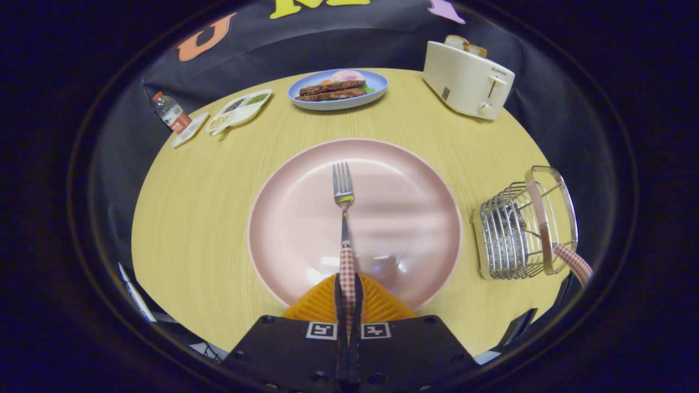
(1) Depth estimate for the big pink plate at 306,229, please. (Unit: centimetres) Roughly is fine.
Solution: 17 centimetres.
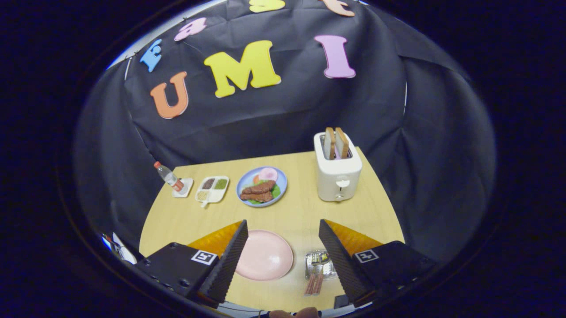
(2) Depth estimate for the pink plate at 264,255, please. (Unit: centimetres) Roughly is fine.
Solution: 32 centimetres.
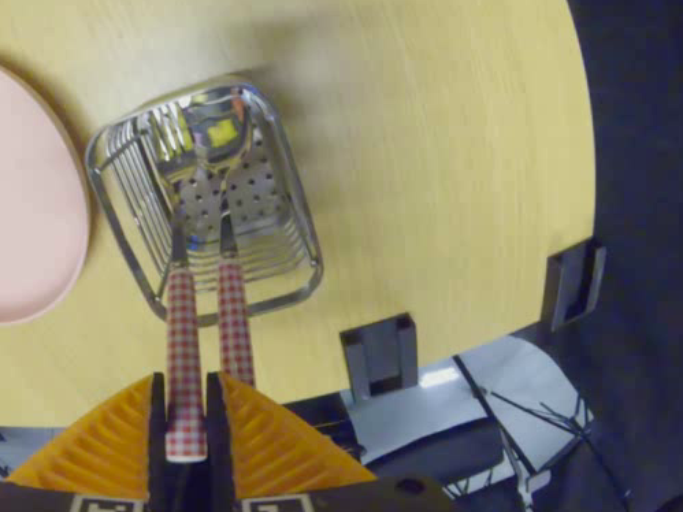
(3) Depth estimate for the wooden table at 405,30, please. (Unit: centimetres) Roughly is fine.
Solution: 23 centimetres.
